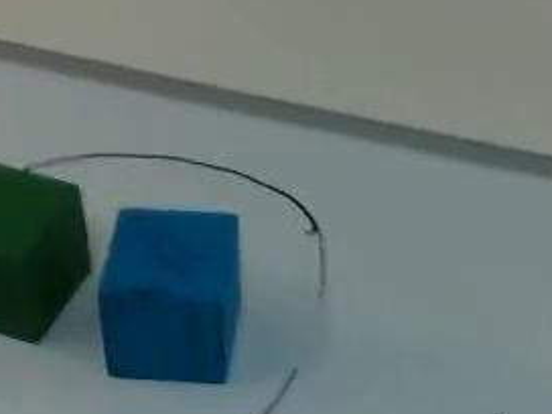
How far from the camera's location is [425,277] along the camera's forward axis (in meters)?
0.54

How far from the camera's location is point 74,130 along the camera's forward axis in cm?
62.2

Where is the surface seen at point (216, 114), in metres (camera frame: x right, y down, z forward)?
(-0.030, -0.046, 0.632)

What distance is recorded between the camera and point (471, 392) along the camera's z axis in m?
0.49

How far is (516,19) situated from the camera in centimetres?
70.8

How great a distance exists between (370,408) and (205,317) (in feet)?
0.25

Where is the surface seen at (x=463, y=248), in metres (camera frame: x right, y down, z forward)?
(0.084, 0.019, 0.557)

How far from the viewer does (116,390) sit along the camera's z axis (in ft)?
1.61

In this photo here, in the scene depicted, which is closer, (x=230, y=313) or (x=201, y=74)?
(x=230, y=313)

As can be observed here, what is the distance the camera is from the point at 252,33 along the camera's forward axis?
69.6 cm

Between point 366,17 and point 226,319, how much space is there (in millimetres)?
291

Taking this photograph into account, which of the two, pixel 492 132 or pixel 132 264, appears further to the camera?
pixel 492 132

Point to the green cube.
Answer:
(1,252)

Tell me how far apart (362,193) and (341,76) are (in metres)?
0.10

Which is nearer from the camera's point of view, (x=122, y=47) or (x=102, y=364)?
(x=102, y=364)

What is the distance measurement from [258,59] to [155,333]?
24.3cm

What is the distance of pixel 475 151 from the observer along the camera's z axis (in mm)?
610

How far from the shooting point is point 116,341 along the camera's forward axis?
478 millimetres
